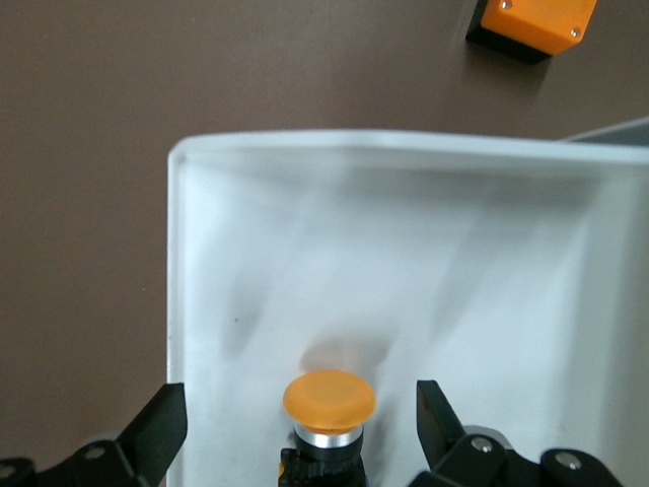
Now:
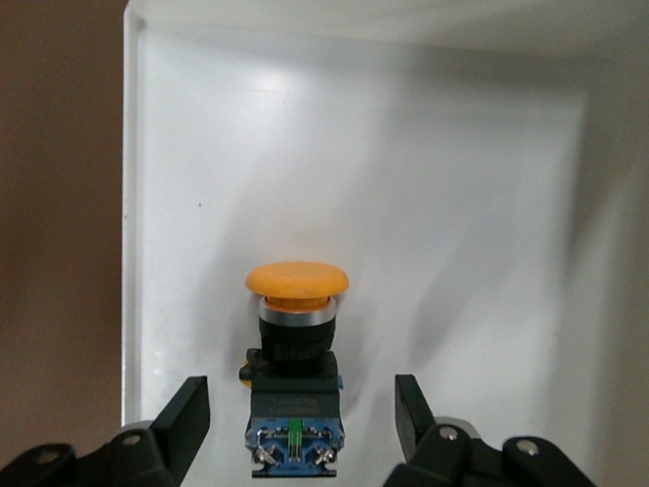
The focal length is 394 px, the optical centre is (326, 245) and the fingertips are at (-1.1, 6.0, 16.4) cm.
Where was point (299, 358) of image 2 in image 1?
[332, 472]
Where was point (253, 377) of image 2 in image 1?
[290, 486]
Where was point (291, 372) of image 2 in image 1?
[324, 485]
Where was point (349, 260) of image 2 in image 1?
[373, 367]
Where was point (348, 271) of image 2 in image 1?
[372, 381]
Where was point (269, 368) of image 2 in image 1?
[305, 482]
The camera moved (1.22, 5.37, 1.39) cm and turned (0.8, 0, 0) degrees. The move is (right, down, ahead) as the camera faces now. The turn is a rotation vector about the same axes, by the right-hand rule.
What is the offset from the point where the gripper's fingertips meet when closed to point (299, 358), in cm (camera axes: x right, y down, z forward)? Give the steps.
Match in image 1: (332, 472)
Lens distortion: small
With the camera's turn undone = (332, 472) rotated by (-0.8, 0, 0) degrees = (332, 479)
Shift in y = 479 - 358 = 121 px
Pixels from centre = 479 - 245 = 234 px
Depth = (focal length × move down - pixels from centre × move ahead) / shift = (394 × 5.37 - 234 × 1.39) / 121 = (2115.78 - 325.26) / 121 = 1790.52 / 121 = 14.8 cm
Right of the camera = (x - centre x) × depth / focal length = (299 - 326) × 14.8 / 394 = -1.0 cm
Down from the camera = (y - centre y) × depth / focal length = (358 - 245) × 14.8 / 394 = 4.2 cm
From the fingertips = (right, down, depth) - fingertips = (-1.0, 4.2, 14.8) - (-1.1, 6.0, 16.4) = (0.1, -1.8, -1.6) cm
Is that point where the fingertips would close? no
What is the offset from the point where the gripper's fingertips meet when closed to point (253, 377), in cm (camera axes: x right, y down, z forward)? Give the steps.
Match in image 1: (290, 486)
Lens distortion: small
With the camera's turn undone = (290, 486) rotated by (-0.8, 0, 0) degrees = (290, 494)
Shift in y = 494 - 377 = 117 px
Pixels from centre = 494 - 245 = 249 px
Depth = (focal length × move down - pixels from centre × move ahead) / shift = (394 × 5.37 - 249 × 1.39) / 117 = (2115.78 - 346.11) / 117 = 1769.67 / 117 = 15.1 cm
Right of the camera = (x - centre x) × depth / focal length = (253 - 326) × 15.1 / 394 = -2.8 cm
Down from the camera = (y - centre y) × depth / focal length = (377 - 245) × 15.1 / 394 = 5.1 cm
From the fingertips = (right, down, depth) - fingertips = (-2.8, 5.1, 15.1) - (-1.1, 6.0, 16.4) = (-1.7, -0.9, -1.3) cm
Is that point where the fingertips would close? maybe
